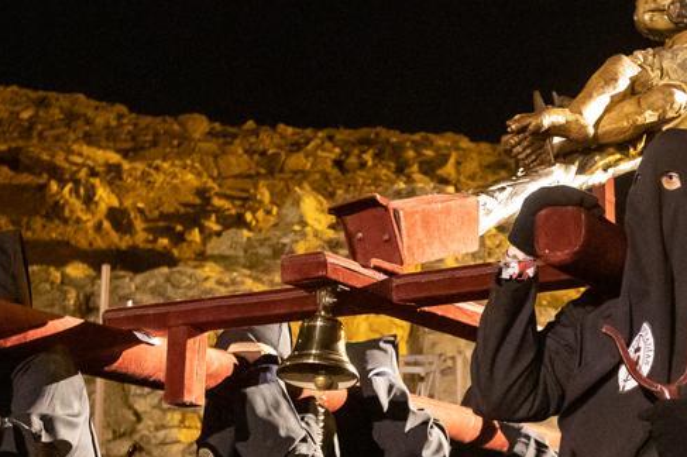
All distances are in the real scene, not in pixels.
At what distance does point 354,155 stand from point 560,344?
16.3 m

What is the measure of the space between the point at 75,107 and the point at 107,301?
9879 millimetres

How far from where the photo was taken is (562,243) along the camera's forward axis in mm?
2894

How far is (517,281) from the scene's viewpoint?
298 cm

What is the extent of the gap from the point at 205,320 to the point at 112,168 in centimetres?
1438

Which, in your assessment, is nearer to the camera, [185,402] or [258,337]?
[185,402]

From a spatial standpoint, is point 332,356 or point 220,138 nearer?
point 332,356

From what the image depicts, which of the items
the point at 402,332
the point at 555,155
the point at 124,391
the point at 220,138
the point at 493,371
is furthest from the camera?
the point at 220,138

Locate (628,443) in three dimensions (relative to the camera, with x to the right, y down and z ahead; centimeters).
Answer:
(64, 49, 269)

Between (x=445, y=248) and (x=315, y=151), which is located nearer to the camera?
(x=445, y=248)

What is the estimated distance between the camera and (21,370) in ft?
13.5

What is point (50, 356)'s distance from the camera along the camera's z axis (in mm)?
4116

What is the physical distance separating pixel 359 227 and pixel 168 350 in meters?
0.83

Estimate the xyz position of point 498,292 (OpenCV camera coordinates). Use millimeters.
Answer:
(383, 158, 2985)

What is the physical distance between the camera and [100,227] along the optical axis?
655 inches

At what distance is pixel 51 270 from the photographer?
13.7m

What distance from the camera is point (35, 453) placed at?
3764 mm

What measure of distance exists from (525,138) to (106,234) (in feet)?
39.8

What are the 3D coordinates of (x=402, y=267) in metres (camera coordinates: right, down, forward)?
(0.20, 0.13, 4.08)

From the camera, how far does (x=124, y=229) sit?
54.4 ft

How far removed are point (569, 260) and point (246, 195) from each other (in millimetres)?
14749

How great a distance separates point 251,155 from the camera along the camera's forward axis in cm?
1954

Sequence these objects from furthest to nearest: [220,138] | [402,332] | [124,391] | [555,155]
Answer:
[220,138] > [402,332] > [124,391] > [555,155]
